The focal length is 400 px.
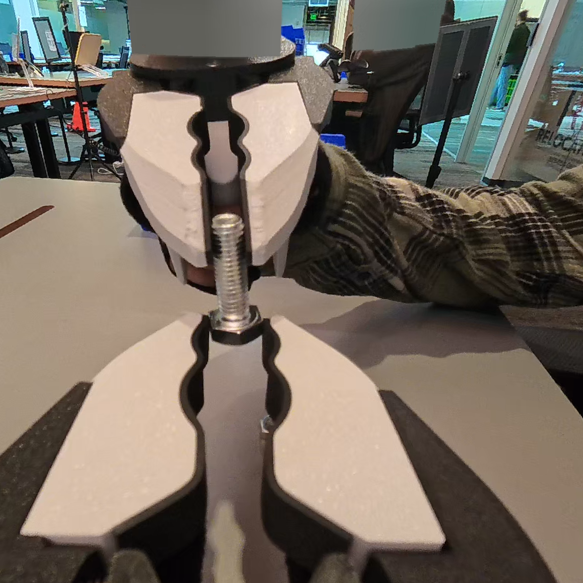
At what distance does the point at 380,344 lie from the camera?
13.94 inches

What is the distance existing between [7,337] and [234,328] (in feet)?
0.95

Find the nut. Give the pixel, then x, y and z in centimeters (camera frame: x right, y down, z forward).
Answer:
[234,325], at (-1.8, 1.1, 12.2)

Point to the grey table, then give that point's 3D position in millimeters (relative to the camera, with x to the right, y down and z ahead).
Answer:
[19,388], at (-194, 68, 256)

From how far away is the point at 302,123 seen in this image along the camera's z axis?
0.15 metres

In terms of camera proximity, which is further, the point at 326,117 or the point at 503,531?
the point at 326,117

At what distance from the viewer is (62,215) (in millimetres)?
575

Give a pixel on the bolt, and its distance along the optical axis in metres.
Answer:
[229, 263], 0.115 metres

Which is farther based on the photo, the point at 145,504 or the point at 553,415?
the point at 553,415

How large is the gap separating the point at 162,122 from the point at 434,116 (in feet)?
5.96

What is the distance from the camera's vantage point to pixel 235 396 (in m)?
0.27

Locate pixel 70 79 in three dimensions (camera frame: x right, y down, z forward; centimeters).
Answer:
(-162.2, -151.4, 297.8)

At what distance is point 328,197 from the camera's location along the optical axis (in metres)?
0.27

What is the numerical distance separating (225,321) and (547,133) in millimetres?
4583

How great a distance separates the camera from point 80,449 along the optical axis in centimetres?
6.9

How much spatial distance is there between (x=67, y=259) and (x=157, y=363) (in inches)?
16.57

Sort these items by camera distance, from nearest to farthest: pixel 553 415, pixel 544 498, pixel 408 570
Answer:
pixel 408 570 → pixel 544 498 → pixel 553 415

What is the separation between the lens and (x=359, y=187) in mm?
287

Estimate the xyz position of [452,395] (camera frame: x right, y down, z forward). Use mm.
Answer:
(115, 78, 303)

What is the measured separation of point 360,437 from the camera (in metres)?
0.08
